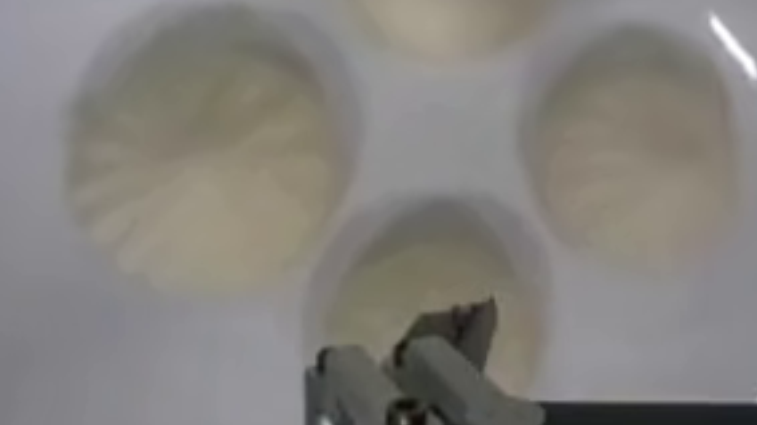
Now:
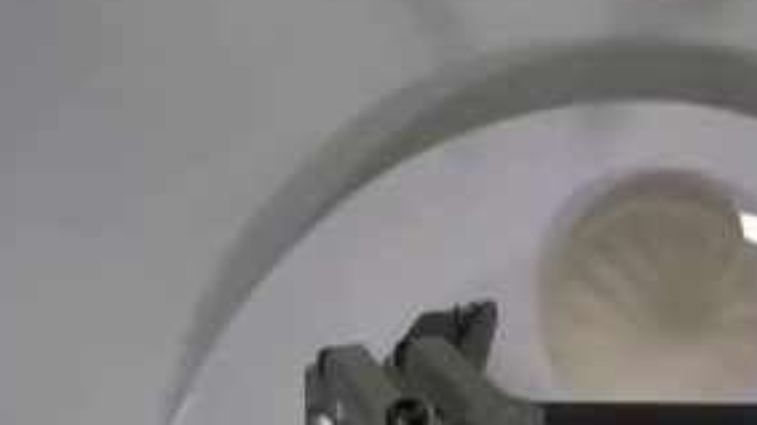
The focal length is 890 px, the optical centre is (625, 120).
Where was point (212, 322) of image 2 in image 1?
out of view
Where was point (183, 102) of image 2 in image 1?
out of view
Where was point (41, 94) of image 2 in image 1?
out of view
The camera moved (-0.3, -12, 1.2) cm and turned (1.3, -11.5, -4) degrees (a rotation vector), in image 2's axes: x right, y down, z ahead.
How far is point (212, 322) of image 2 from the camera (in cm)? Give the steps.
Match in image 1: out of view, so can't triangulate
Estimated depth ≈ 29.5 cm
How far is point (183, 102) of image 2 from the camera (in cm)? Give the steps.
Match in image 1: out of view, so can't triangulate
Estimated depth ≈ 29.7 cm
